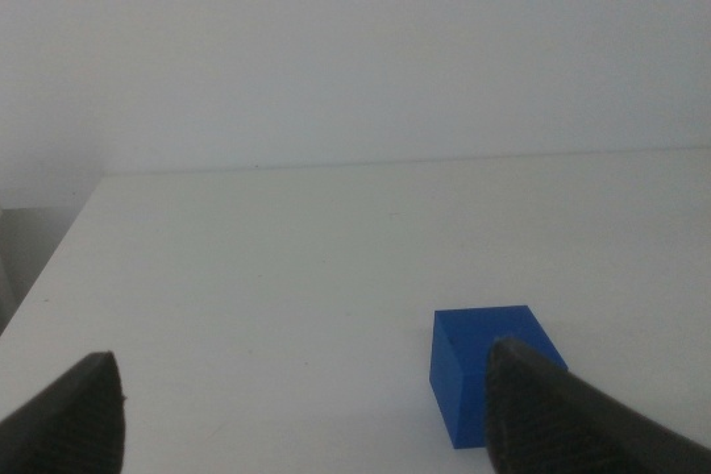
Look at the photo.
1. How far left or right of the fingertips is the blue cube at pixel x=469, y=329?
8.8 cm to the right
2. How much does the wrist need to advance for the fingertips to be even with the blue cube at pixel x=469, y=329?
16.6 cm
